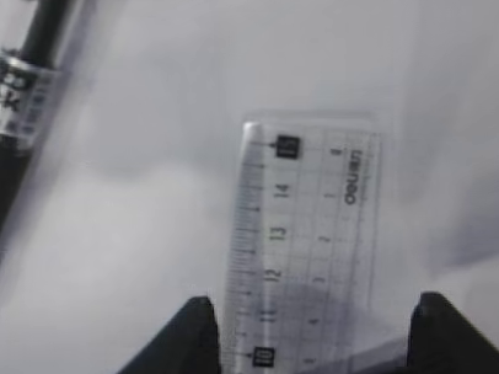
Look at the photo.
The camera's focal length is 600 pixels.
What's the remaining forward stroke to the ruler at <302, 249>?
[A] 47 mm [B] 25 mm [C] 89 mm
B
